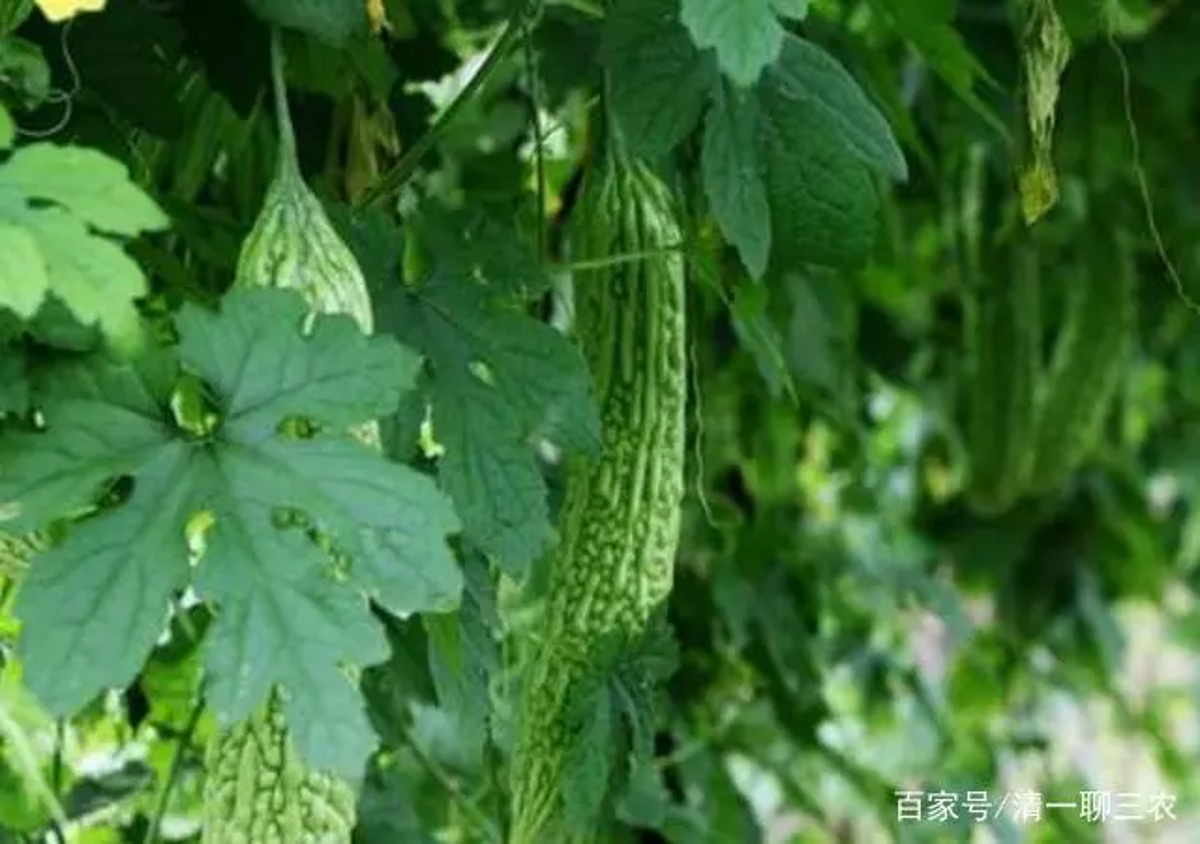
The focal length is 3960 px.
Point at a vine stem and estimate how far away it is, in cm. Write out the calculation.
Pixel: (282, 102)
Opposite edges: (272, 27), (289, 165)
Size in pixels = sqrt((289 - 272)^2 + (165 - 27)^2) = 139 px
Physical size ≈ 5.8 cm
Distance = focal length * physical size / size in pixels = 3960 * 5.8 / 139 = 165.2 cm
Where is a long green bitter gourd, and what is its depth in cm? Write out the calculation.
Pixel: (1004, 381)
Opposite edges: (994, 512), (1017, 246)
Size in pixels = sqrt((1017 - 994)^2 + (512 - 246)^2) = 267 px
Physical size ≈ 21.8 cm
Distance = focal length * physical size / size in pixels = 3960 * 21.8 / 267 = 323.3 cm
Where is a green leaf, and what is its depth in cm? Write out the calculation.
Pixel: (334, 496)
Opposite edges: (289, 297), (334, 769)
Size in pixels = sqrt((334 - 289)^2 + (769 - 297)^2) = 474 px
Physical size ≈ 18.1 cm
Distance = focal length * physical size / size in pixels = 3960 * 18.1 / 474 = 151.2 cm
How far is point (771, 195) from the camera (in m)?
1.76
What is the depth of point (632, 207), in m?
1.83
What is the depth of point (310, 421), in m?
1.55
